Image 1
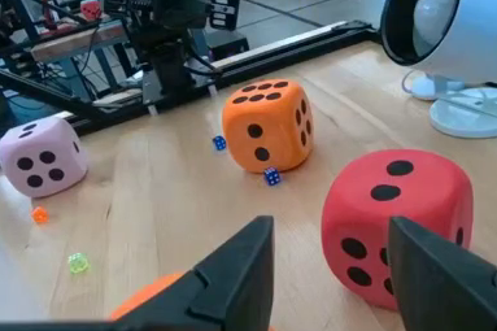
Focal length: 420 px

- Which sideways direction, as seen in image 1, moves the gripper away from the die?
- Left.
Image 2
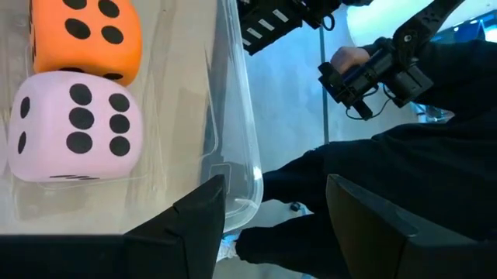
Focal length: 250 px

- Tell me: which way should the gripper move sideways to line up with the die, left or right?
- Left.
